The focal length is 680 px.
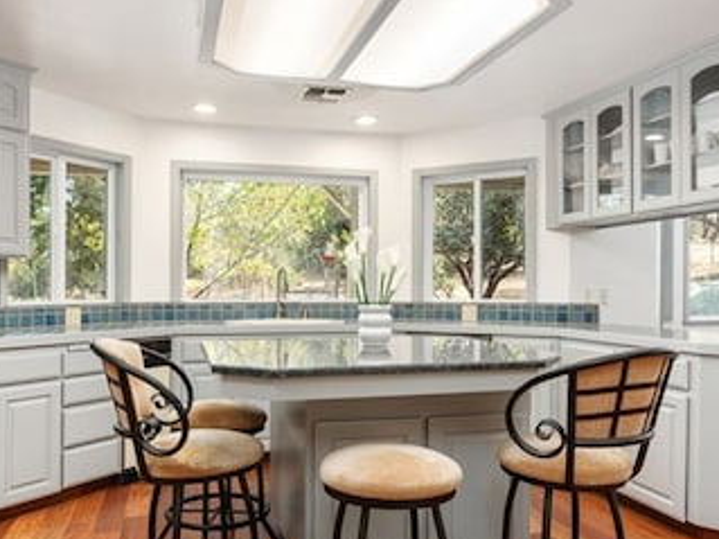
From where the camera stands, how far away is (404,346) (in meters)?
2.82

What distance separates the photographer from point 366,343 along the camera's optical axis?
2785 millimetres

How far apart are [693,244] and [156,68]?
15.4 ft

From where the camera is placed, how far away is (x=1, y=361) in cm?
326

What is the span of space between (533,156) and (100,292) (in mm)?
3076

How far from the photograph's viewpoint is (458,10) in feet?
7.73

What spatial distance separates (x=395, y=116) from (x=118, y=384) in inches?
123

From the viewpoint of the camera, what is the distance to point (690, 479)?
3.14m

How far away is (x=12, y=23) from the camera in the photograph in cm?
304

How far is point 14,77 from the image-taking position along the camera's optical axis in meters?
3.59

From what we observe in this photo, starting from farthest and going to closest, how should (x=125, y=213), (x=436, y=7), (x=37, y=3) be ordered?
(x=125, y=213) > (x=37, y=3) > (x=436, y=7)

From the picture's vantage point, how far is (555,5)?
2289 mm

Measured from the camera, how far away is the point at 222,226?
4972 millimetres

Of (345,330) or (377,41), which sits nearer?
(377,41)

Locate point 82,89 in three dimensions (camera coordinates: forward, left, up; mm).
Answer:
(4015, 1637, 1057)

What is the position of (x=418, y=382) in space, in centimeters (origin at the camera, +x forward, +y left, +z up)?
(223, -19, -37)

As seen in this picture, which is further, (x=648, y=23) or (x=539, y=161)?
(x=539, y=161)

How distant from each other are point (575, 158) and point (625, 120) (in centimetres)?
54

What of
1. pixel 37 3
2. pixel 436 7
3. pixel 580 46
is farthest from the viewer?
pixel 580 46

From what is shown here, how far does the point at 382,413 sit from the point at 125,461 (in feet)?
6.84

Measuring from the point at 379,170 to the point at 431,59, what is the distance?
254 cm

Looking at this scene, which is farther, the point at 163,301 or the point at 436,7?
the point at 163,301

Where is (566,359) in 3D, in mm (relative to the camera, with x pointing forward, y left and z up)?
(4074, -1230, -541)
